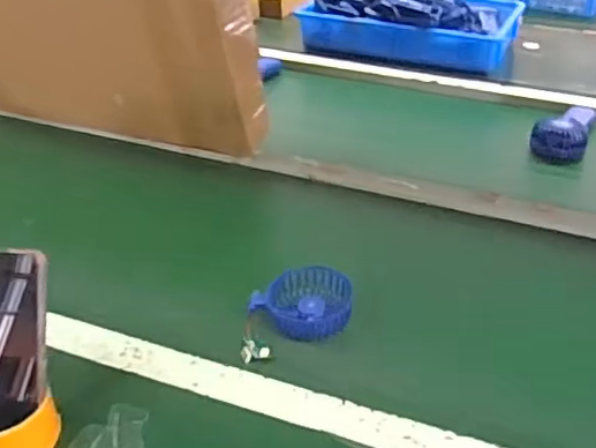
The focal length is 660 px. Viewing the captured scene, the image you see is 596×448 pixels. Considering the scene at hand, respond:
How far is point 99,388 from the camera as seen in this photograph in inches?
24.95

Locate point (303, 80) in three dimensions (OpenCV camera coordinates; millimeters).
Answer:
(18, -338, 1540)

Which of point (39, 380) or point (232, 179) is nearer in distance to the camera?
point (39, 380)

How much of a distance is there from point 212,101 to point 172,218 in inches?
6.58

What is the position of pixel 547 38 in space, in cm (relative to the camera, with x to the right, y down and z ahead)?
(51.7, -38.3, 128.5)

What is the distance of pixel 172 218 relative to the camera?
3.036ft

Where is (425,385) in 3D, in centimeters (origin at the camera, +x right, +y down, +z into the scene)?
(17.2, 21.1, 87.7)

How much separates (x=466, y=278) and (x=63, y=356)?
49.2 centimetres

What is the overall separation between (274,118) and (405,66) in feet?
1.374

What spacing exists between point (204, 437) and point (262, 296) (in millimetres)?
154

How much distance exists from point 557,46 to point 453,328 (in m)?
0.718

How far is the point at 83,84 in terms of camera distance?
101.1cm

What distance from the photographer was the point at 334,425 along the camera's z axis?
0.591 meters

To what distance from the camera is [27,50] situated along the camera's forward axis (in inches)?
39.41

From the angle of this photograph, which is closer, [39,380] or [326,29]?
[39,380]

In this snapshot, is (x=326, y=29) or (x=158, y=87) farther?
(x=326, y=29)

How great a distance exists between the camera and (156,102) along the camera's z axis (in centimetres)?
96.5

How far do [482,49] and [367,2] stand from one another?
24.6 centimetres

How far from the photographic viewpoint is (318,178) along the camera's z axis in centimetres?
93.1

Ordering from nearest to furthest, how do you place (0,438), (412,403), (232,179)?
1. (0,438)
2. (412,403)
3. (232,179)

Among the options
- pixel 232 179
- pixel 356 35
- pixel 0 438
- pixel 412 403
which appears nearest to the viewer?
pixel 0 438

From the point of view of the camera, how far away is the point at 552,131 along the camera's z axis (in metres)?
0.949

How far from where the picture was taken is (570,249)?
2.677 ft
